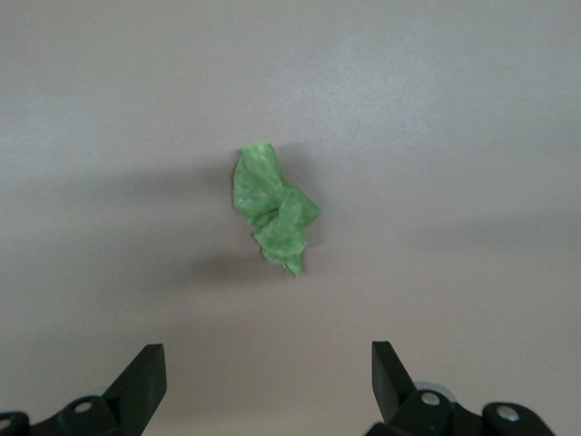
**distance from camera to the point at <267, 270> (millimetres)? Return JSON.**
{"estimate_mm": 380}

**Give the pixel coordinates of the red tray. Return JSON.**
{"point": null}

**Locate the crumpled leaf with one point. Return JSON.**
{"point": [273, 207]}

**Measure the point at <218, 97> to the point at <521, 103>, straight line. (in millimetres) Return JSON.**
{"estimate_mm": 293}

